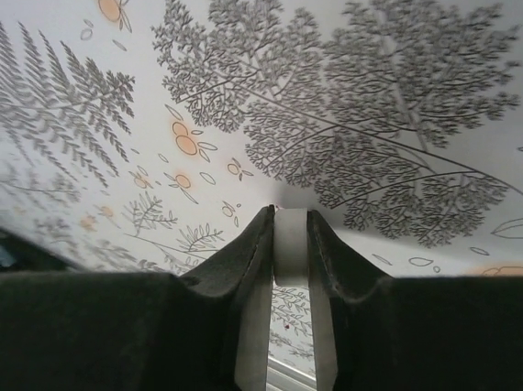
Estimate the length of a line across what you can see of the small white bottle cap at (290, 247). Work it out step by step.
Actual size ~ 2.9 cm
Endpoints: (290, 209), (290, 286)
Apparent size = 286 - 209 = 77 px
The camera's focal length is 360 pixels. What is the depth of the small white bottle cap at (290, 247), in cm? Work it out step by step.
Distance from the camera = focal length * actual size / apparent size = 360 * 2.9 / 77 = 13.6 cm
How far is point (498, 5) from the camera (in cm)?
8.3
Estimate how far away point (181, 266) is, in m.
0.23
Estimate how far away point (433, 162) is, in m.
0.11
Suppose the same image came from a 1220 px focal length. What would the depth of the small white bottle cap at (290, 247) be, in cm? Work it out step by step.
Distance from the camera = focal length * actual size / apparent size = 1220 * 2.9 / 77 = 45.9 cm
